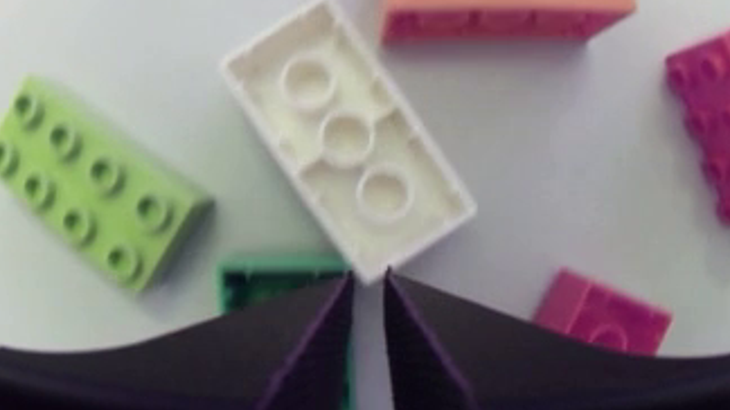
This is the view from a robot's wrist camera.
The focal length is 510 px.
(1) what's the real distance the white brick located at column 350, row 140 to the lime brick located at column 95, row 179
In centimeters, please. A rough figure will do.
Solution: About 7 centimeters apart.
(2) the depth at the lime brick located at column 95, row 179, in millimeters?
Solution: It's roughly 118 millimeters from the lens.
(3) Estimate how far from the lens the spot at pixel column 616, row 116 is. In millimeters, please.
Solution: Roughly 138 millimeters from the viewpoint.
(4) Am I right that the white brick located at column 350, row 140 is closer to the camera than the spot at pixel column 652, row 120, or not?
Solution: yes
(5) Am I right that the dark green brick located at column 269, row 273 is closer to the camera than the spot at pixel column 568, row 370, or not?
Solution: no
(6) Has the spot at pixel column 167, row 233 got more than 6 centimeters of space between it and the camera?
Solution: yes
